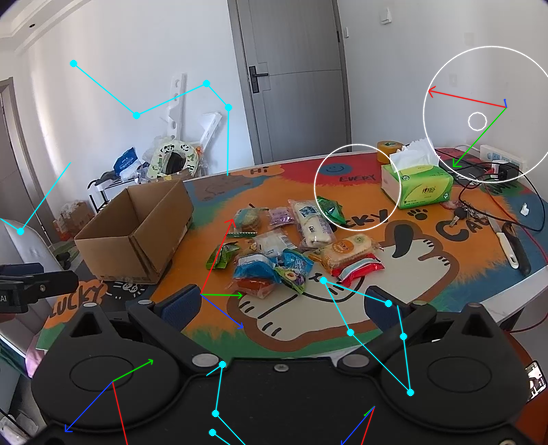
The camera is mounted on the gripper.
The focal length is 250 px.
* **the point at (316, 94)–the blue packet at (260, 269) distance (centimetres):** 195.0
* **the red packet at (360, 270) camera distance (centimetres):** 32.3
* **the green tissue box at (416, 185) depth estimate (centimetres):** 42.5
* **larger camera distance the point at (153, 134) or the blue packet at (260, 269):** point at (153, 134)
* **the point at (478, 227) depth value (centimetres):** 37.0
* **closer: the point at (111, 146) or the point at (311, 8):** point at (311, 8)
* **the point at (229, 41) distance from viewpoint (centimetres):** 158.1
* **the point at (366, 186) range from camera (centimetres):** 55.7
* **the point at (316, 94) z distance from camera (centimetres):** 187.9
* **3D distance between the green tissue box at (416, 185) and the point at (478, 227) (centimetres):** 14.8
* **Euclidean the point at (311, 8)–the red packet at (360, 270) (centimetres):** 213.1
